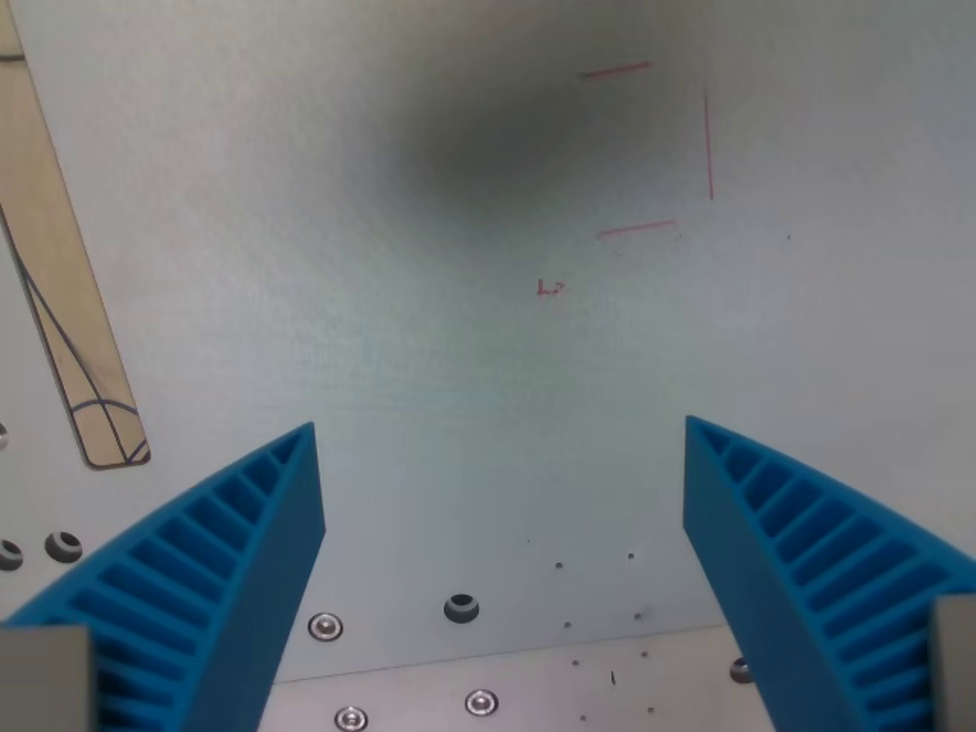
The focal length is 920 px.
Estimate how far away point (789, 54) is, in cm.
30.9
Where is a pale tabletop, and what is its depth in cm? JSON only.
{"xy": [458, 382], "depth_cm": 35.5}
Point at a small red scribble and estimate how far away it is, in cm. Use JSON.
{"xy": [551, 285], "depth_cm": 34.0}
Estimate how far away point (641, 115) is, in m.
0.316
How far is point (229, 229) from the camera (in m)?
0.329
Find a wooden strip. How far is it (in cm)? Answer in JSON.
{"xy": [70, 290], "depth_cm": 33.7}
